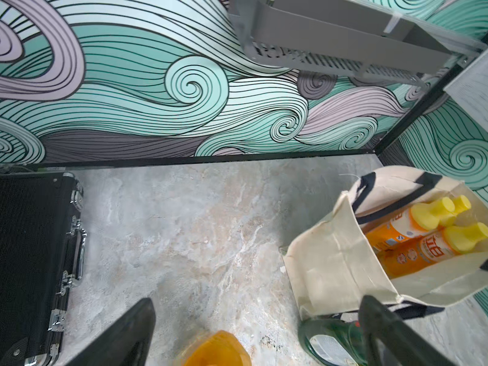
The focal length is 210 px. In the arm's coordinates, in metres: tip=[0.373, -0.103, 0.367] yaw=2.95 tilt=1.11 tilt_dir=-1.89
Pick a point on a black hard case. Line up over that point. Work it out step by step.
Black hard case: at (14, 253)
Going straight down, the gripper lands at: (205, 334)
Offset right in the picture ≈ -0.307 m
Offset up in the picture ≈ 0.091 m
Picture right, in the arm's axes = (cos(yaw), sin(yaw)) = (cos(2.95), sin(2.95)) = (-0.982, 0.190)
Picture up, in the arm's axes = (-sin(yaw), cos(yaw)) = (-0.190, -0.982)
Move = offset right × picture right + offset up × picture up = -0.307 × (-0.982, 0.190) + 0.091 × (-0.190, -0.982) = (0.284, -0.148) m
New position = tip + move = (0.373, -0.103) + (0.284, -0.148) = (0.657, -0.251) m
Length of the move = √(0.284² + (-0.148)²) = 0.320 m
Lined up to begin with (within 0.02 m)? 0.320 ≥ 0.02, so no
